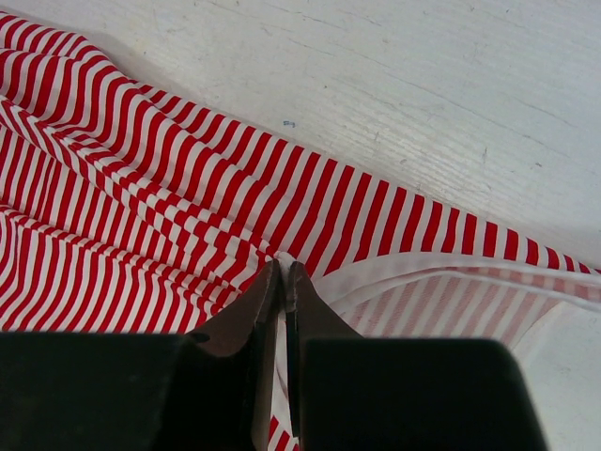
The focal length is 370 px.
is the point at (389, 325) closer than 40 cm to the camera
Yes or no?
yes
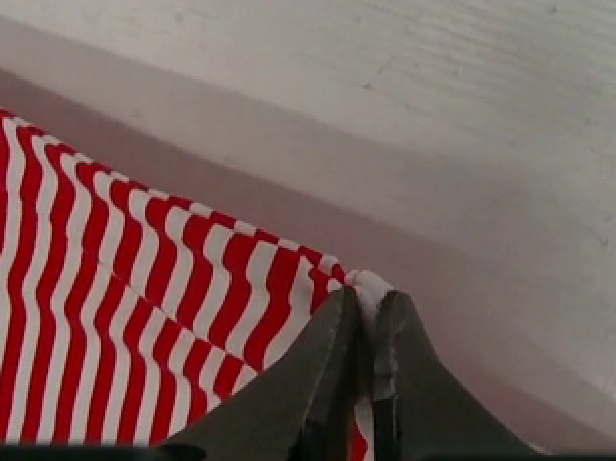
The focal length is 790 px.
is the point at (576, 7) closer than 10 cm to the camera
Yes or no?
no
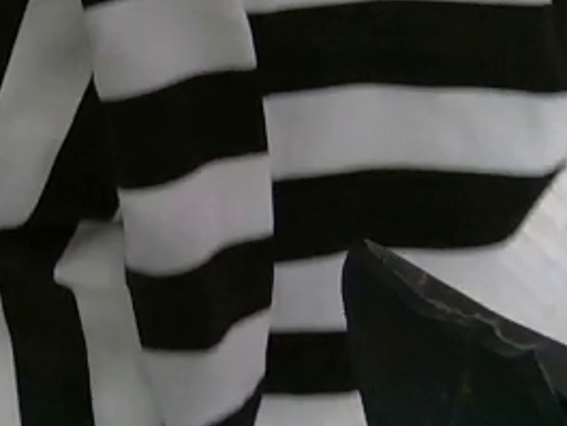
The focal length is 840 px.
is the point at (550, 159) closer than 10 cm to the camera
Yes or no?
no
